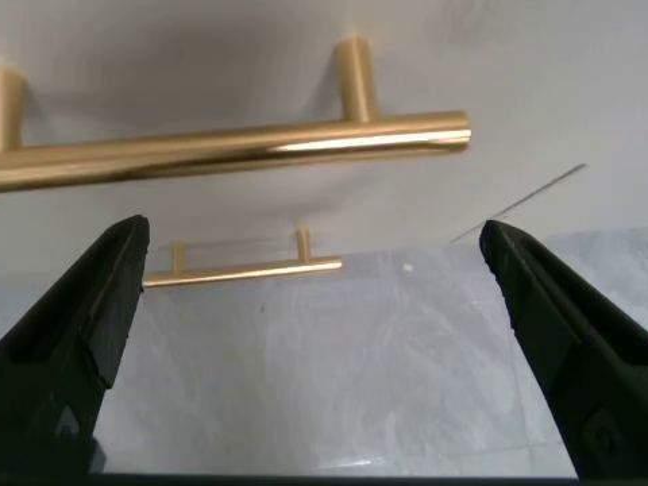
viewer distance to the point at 134,378 - 20.1 inches.
the point at 122,396 depth estimate - 19.9 inches.
the point at 531,451 z distance from camera - 21.0 inches.
the point at 531,451 / the point at 435,420 distance - 4.5 inches.
